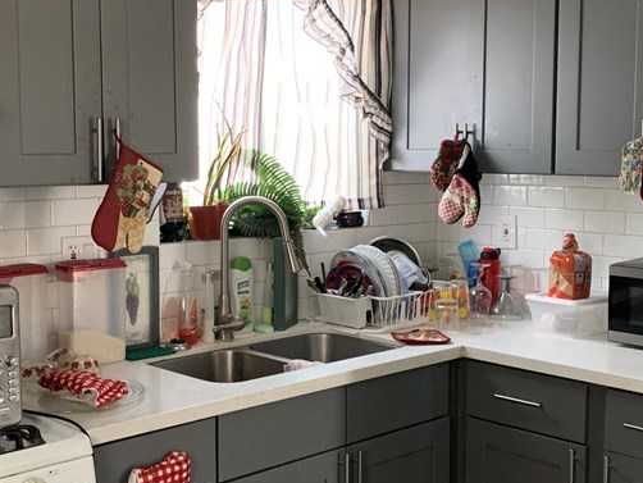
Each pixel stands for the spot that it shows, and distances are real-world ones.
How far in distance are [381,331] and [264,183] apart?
0.61 m

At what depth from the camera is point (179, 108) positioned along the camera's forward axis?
2.83 m

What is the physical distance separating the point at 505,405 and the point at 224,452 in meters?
0.91

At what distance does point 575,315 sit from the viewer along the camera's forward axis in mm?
3273

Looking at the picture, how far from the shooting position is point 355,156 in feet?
12.3

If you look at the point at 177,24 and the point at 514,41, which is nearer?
the point at 177,24

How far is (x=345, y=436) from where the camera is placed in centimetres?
286

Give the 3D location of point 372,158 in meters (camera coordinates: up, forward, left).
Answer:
(0.30, 3.75, -0.18)

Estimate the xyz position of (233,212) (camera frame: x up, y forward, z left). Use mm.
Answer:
(88, 3139, 263)

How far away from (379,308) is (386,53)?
3.14 ft

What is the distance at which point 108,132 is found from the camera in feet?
8.77

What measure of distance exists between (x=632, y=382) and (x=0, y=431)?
1.57 m

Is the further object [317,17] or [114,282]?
[317,17]

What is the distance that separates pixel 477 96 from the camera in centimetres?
348

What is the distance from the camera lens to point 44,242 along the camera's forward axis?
9.41 feet

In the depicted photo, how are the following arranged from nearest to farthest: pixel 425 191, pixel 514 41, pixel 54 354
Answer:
pixel 54 354, pixel 514 41, pixel 425 191

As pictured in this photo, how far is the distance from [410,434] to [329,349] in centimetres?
42

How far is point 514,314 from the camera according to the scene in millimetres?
3587

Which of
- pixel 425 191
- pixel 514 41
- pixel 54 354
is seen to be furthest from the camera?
pixel 425 191

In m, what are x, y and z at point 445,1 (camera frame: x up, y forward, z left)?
(0.81, 3.56, -0.42)

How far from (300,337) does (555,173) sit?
95 cm

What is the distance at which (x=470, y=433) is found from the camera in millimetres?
3150

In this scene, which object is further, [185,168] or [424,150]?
[424,150]
